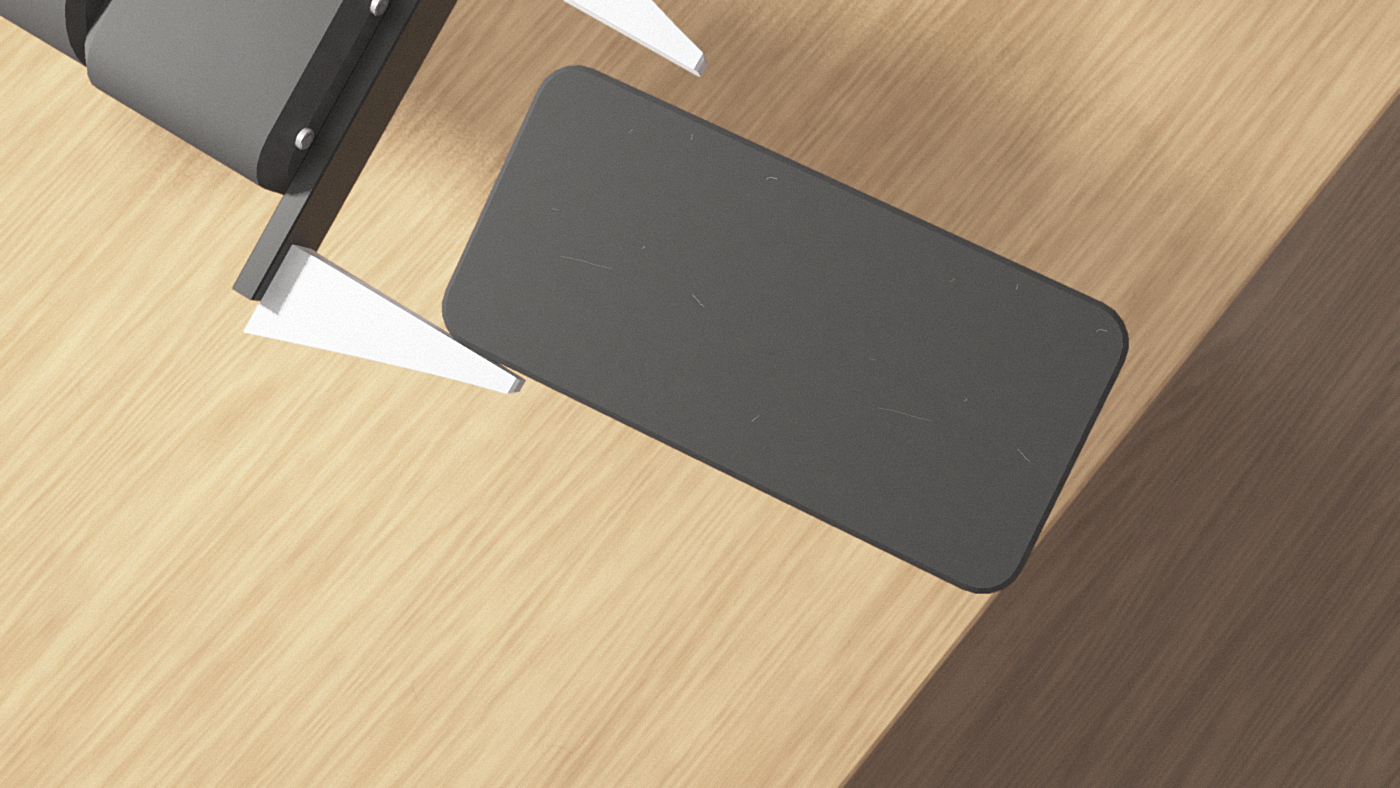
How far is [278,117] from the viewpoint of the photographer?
1.082 feet

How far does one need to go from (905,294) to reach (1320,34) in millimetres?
466

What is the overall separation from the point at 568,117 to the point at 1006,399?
0.380 ft

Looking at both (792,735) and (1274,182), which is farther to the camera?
(1274,182)

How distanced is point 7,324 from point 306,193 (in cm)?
39.8

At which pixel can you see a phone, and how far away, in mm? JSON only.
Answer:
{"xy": [785, 328], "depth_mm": 332}

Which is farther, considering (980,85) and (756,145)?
(980,85)

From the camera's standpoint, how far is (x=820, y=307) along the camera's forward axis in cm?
33.1

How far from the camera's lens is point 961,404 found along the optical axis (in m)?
0.327

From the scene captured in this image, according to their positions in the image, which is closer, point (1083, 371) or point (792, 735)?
point (1083, 371)

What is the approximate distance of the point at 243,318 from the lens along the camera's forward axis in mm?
671

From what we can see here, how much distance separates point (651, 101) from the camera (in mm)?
336

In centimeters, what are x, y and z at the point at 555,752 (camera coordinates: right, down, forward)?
(-6.0, 15.0, 62.8)

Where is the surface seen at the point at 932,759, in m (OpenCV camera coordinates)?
(0.219, 0.344, 1.414)

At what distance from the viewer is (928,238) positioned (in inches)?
12.89

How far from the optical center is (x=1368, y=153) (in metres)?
1.547

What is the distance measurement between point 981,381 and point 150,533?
0.445 metres

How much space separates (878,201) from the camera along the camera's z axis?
33.0cm
